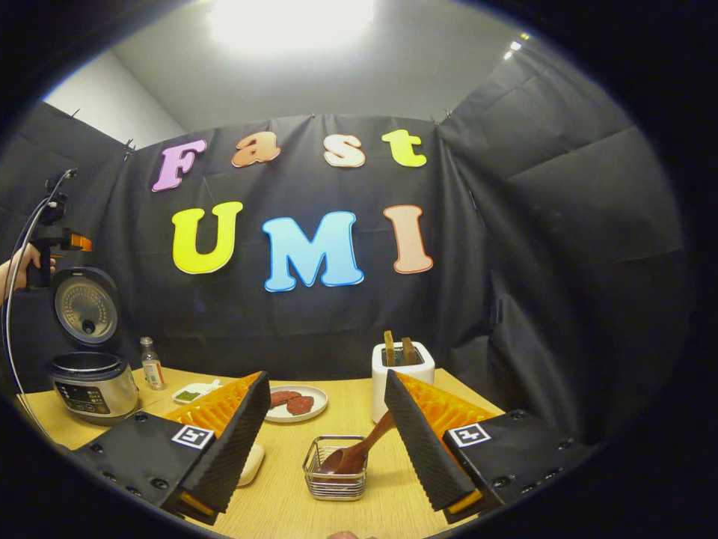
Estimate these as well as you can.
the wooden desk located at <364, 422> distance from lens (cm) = 42.8
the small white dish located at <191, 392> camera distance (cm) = 47.6
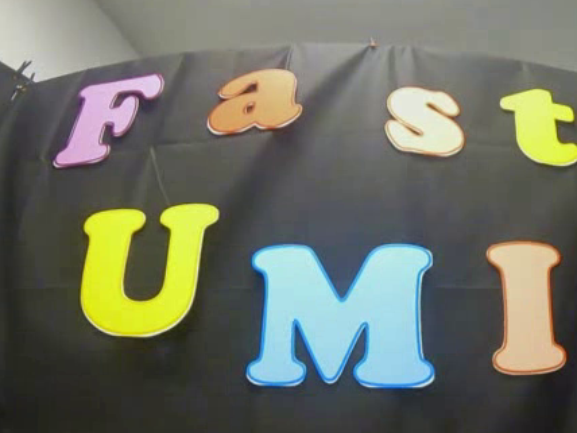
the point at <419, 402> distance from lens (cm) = 68.8
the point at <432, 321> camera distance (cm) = 75.8
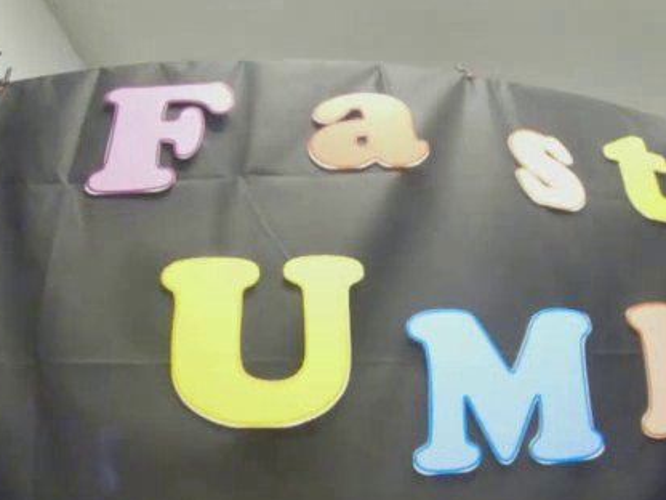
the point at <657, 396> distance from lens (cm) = 83.9
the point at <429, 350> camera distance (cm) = 84.7
